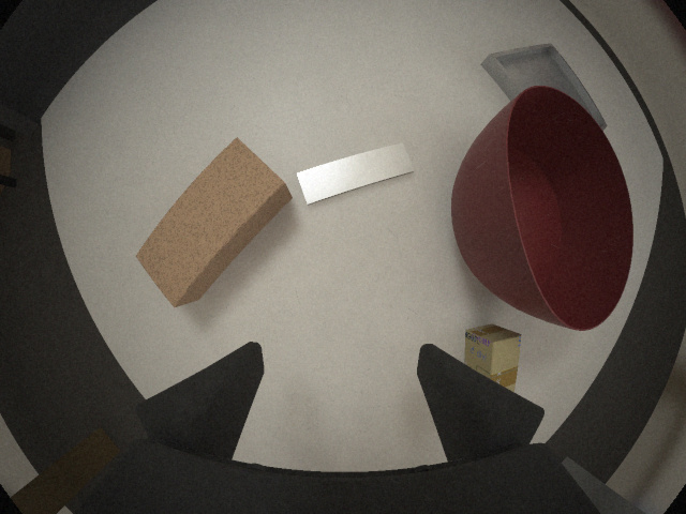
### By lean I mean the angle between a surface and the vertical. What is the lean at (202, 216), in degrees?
90 deg.

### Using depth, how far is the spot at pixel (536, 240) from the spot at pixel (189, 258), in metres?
0.275 m.

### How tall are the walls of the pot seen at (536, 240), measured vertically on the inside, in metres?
0.082 m.

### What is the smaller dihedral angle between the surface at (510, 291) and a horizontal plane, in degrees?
86 deg.

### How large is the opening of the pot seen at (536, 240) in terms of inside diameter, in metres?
0.161 m.

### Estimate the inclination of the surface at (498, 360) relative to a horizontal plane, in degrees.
1 deg.

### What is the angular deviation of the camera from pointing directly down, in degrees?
4 deg.

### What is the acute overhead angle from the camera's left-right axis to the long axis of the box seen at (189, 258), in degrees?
46 deg.

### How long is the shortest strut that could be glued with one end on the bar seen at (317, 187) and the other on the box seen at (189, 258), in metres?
0.008 m.

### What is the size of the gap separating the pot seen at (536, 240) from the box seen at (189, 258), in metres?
0.109 m.

